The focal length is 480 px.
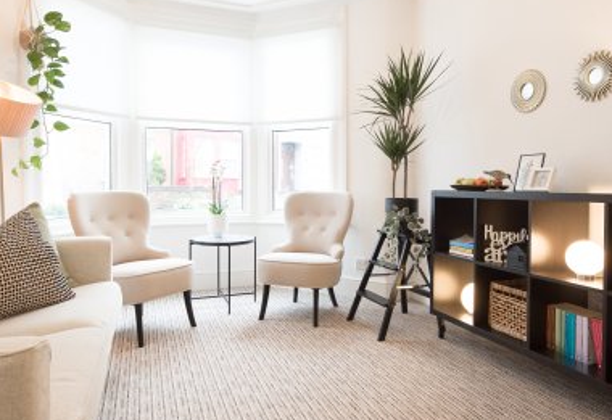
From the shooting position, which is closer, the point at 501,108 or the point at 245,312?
the point at 501,108

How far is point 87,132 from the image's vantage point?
4.05 metres

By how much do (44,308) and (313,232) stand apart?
225cm

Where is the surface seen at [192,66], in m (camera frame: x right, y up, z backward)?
(-1.09, 1.39, -4.54)

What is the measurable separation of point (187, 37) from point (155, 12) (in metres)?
0.36

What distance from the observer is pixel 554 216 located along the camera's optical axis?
240cm

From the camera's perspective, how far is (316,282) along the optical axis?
341 cm

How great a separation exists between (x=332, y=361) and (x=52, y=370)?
5.52 ft

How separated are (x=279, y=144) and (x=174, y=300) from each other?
174 centimetres

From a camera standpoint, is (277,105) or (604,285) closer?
(604,285)

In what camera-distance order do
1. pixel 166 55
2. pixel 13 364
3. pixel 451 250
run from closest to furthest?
1. pixel 13 364
2. pixel 451 250
3. pixel 166 55

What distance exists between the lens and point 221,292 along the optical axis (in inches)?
179

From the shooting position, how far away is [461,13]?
11.5 ft

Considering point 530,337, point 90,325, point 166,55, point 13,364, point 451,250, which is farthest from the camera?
point 166,55

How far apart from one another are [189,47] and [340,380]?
11.0 ft

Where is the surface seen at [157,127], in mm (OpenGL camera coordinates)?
(-1391, 783, -4501)

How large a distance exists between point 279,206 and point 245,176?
17.9 inches

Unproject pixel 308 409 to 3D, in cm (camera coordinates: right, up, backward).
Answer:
(1, -88, -225)

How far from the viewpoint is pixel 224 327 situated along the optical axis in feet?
11.3

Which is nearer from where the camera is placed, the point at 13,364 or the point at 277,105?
the point at 13,364

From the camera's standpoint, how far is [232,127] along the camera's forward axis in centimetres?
474

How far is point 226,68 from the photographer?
4.66m

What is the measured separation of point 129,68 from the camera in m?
4.29
